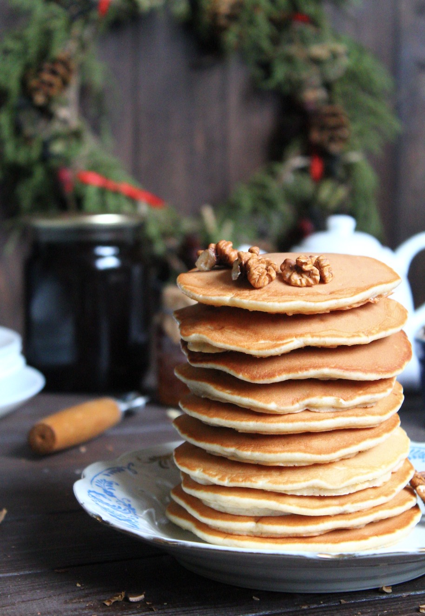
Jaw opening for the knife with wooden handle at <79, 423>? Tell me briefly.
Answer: 2.2 cm, roughly.
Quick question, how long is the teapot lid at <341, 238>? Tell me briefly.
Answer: About 6.1 cm.
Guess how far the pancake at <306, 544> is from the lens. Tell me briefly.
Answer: 46.2 cm or so.
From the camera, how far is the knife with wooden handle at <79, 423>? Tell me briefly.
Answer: Close to 64.8 cm.
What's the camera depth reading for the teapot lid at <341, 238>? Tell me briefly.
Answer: The depth is 69.9 cm.
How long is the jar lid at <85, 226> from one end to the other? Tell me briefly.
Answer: 8.5 cm, roughly.
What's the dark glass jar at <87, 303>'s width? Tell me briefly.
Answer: Roughly 9.2 cm.
